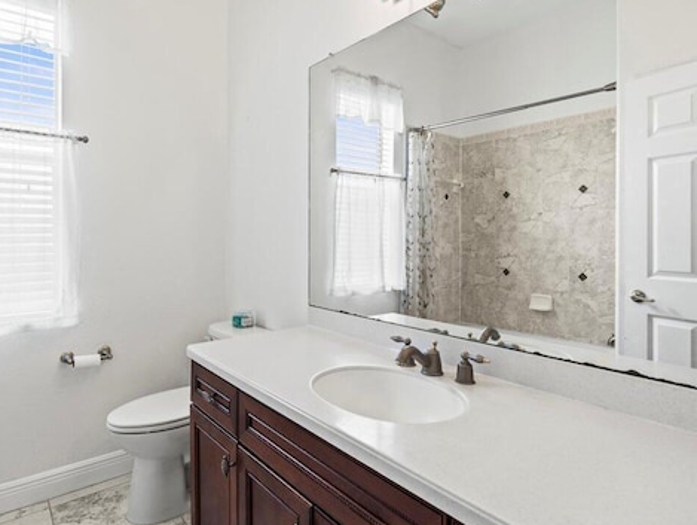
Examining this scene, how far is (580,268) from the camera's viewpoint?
44.7 inches

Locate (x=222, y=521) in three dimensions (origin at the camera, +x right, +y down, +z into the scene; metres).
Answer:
(-0.40, 0.81, 1.43)

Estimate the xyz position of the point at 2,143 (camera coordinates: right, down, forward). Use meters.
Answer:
(-1.49, -0.51, 1.78)

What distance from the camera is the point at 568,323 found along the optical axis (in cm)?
116

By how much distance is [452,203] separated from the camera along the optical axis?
1.42 meters

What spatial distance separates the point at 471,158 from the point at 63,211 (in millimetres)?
1785

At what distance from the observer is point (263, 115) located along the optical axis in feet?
7.31

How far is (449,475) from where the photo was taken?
2.52 feet

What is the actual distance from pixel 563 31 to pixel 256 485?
1.43 meters

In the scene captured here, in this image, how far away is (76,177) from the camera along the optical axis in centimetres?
200

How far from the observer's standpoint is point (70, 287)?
2002 millimetres

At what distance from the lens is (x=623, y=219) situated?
1047 millimetres

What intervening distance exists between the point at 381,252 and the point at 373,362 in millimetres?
412

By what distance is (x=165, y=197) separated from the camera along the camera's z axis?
2.32 metres

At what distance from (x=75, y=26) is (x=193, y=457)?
6.54 feet

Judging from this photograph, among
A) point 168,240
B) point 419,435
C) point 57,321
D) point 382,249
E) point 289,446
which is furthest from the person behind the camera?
point 168,240

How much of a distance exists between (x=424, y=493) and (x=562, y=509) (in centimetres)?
20

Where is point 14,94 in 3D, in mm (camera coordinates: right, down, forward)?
(-1462, -734, 1808)

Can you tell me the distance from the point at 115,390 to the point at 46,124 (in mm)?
1325

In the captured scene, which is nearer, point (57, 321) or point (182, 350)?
point (57, 321)

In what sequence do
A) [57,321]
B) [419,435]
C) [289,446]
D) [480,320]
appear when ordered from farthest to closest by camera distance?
[57,321], [480,320], [289,446], [419,435]

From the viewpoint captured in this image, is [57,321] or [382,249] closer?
[382,249]

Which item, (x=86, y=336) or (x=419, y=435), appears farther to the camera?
(x=86, y=336)
